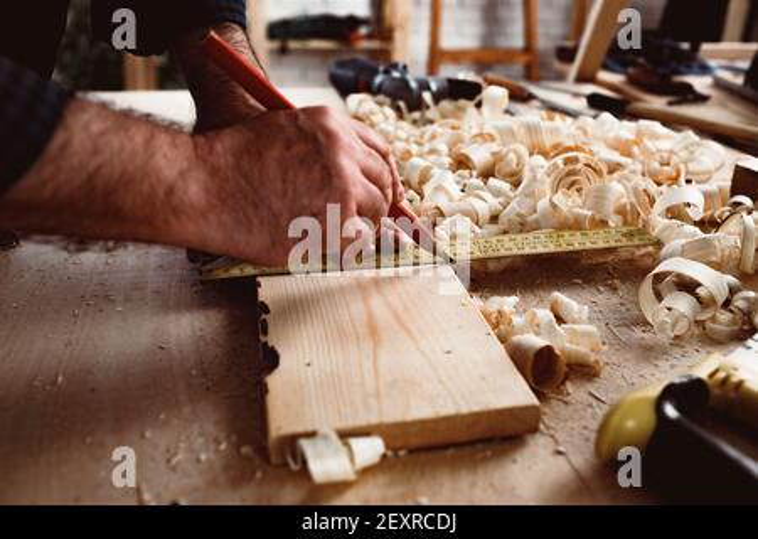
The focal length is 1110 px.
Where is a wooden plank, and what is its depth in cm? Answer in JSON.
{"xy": [388, 362], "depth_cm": 56.2}
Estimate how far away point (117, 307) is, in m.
0.653
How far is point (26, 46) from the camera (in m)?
0.805
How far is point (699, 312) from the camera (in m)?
0.637
